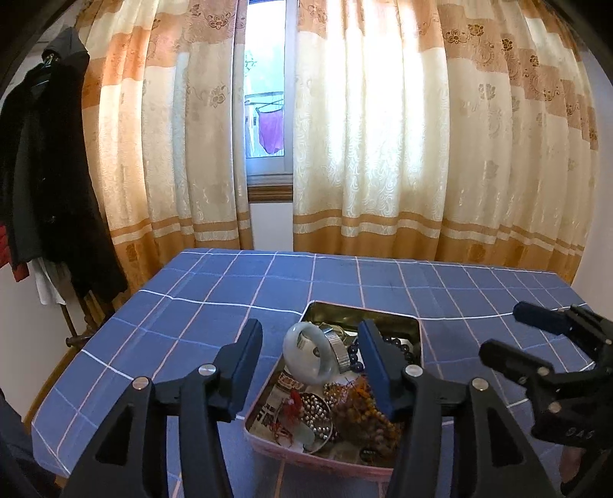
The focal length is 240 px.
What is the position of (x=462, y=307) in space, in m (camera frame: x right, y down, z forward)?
(0.278, 0.078, 0.356)

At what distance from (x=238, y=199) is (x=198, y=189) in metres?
0.155

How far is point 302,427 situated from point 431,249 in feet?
2.689

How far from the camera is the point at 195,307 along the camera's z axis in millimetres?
357

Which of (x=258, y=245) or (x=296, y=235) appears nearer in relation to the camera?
(x=296, y=235)

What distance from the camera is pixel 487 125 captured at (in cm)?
58.1

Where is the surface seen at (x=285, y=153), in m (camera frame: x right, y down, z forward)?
(-0.092, -0.442, 0.865)

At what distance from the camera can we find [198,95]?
55.6 centimetres

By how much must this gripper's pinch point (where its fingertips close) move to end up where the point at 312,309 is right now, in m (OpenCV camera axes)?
(0.005, 0.026, 0.184)

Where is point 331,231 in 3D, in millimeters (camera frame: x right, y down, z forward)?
(87, -124, 867)

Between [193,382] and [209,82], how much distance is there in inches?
32.99

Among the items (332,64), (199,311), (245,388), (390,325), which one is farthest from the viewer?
(332,64)

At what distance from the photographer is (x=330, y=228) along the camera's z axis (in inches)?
34.02

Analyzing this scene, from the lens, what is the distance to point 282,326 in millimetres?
327

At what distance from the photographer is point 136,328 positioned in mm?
296

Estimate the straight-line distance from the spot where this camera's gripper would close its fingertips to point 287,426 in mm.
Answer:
135

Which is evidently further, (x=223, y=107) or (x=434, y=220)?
(x=434, y=220)

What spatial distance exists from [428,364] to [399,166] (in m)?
0.645

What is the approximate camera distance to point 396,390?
68mm

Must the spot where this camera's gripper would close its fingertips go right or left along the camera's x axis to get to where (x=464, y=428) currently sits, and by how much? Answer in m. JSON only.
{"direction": "right", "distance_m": 0.051}

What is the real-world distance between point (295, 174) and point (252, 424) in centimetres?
70.6

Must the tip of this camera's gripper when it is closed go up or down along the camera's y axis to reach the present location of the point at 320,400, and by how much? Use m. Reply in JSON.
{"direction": "down", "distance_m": 0.103}

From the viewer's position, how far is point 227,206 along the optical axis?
29.20 inches

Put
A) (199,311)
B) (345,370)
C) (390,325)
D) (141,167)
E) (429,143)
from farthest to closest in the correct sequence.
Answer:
(141,167), (429,143), (199,311), (390,325), (345,370)

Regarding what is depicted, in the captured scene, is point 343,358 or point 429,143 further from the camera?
point 429,143

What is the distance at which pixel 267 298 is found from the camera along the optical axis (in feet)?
1.257

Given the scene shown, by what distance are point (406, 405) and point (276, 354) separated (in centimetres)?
24.1
